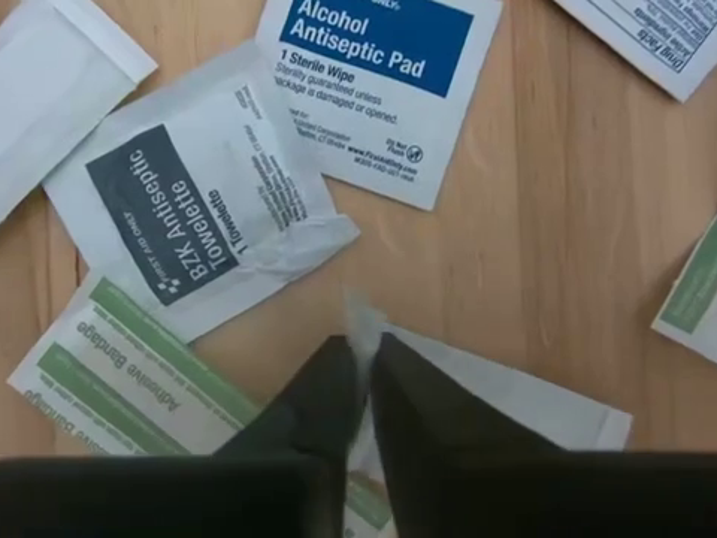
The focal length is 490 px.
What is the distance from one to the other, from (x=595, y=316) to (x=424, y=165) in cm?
5.2

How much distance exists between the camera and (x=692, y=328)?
0.114m

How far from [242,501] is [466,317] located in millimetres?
85

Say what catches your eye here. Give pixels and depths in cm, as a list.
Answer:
- BZK antiseptic packet (194, 224): 10.4 cm
- white packet (542, 407): 11.4 cm
- green-striped bandage strip (127, 380): 10.5 cm

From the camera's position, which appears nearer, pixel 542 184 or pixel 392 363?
pixel 392 363

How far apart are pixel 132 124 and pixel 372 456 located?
0.302 feet

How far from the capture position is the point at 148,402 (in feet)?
0.346

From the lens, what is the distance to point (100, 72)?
100mm

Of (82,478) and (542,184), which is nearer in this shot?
(82,478)

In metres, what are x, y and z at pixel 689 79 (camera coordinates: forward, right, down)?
(0.113, 0.073, -0.042)

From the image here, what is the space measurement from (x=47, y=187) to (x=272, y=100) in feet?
0.175

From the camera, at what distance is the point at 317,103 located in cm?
10.6

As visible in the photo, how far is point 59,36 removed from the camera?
9.9 cm

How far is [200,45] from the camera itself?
10.3 centimetres

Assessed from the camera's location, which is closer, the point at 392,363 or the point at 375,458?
the point at 392,363

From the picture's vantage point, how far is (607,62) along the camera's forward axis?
112mm

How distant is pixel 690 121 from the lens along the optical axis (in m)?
0.114

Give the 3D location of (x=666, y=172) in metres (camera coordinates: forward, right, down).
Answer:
(0.115, 0.069, -0.022)
